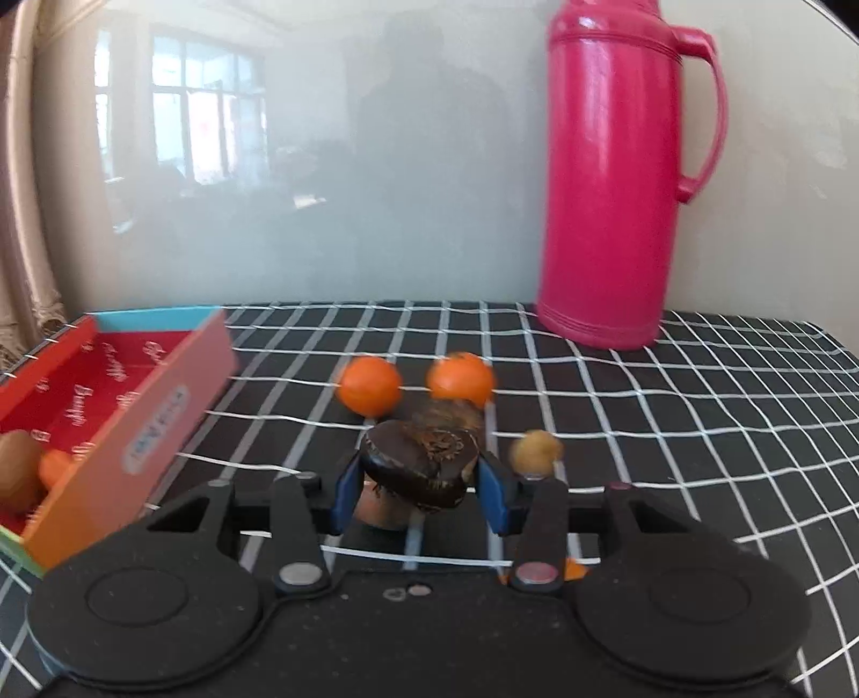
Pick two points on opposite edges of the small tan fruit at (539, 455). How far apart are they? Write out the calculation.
Actual size ~ 2.6 cm
Edges: (511, 444), (557, 463)
Size in pixels = sqrt((557 - 511)**2 + (463 - 444)**2) = 50 px
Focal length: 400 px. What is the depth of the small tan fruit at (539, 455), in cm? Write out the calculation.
Depth = focal length * actual size / size in pixels = 400 * 2.6 / 50 = 20.8 cm
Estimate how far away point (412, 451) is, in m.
0.12
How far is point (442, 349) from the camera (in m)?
0.34
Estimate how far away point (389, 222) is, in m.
0.42
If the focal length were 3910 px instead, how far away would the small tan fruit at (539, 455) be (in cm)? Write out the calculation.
Depth = focal length * actual size / size in pixels = 3910 * 2.6 / 50 = 203.3 cm
